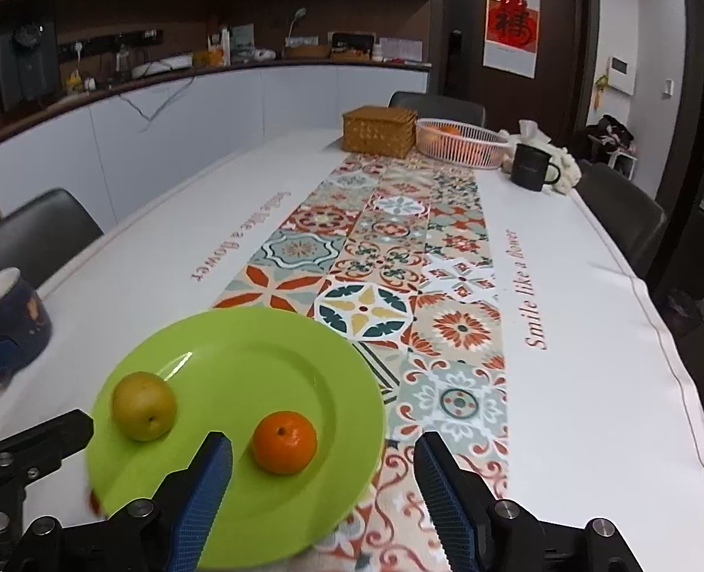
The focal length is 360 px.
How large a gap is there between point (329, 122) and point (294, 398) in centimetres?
189.2

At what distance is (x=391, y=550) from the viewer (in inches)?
6.69

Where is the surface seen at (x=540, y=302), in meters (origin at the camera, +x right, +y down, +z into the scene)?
(0.224, 0.013, 0.385)

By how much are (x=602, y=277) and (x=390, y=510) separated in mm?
479

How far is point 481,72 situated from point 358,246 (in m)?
2.072

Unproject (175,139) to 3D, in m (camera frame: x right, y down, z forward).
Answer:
(-0.671, -0.606, 1.213)

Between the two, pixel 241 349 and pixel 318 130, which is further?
pixel 318 130

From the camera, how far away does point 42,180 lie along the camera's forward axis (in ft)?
2.262

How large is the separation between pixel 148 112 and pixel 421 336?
126.1cm

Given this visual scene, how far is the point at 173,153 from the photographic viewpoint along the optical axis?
4.004 ft

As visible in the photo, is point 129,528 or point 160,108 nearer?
point 129,528

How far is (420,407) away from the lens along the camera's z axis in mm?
260

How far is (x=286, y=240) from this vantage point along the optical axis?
1.508ft

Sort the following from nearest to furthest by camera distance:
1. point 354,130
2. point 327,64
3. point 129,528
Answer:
1. point 129,528
2. point 354,130
3. point 327,64

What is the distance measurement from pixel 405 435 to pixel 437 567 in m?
0.099

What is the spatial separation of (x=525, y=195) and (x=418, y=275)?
1.504 ft

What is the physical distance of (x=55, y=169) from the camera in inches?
28.60

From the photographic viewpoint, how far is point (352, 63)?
1650 mm

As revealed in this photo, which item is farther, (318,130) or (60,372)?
(318,130)

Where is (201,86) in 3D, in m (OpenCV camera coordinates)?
(-0.607, -0.881, 1.268)

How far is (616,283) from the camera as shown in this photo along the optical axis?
450 millimetres

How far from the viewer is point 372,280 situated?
15.42 inches

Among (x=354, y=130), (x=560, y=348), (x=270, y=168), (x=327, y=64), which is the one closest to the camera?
(x=560, y=348)
